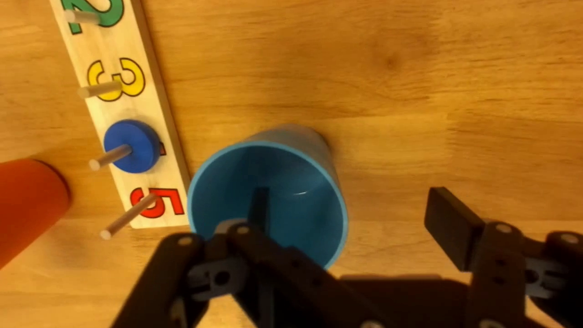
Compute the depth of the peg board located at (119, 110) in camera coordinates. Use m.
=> 0.230 metres.
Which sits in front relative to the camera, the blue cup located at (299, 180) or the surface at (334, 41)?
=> The surface at (334, 41).
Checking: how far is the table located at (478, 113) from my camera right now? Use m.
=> 0.208 metres.
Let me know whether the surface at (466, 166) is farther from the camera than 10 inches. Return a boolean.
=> False
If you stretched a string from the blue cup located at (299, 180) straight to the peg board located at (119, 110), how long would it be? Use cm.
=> 13.3 centimetres.
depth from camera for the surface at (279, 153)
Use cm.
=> 23.4 centimetres.
